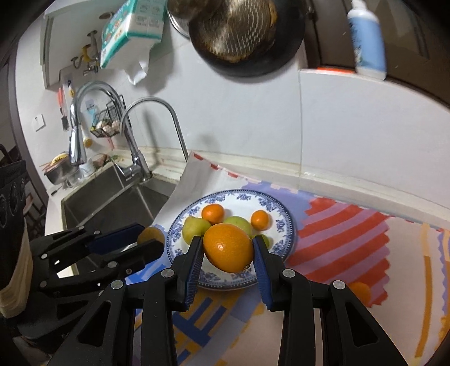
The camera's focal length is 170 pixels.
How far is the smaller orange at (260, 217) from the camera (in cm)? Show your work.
Real span ≈ 3.4 cm
Edges: (260, 210), (260, 230)
Span in the image = 230 - 210 = 20 px
Distance = focal length · real span / span in the image = 170 · 3.4 / 20 = 28.9 cm
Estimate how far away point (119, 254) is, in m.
0.106
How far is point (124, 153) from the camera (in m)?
0.802
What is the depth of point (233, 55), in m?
0.224
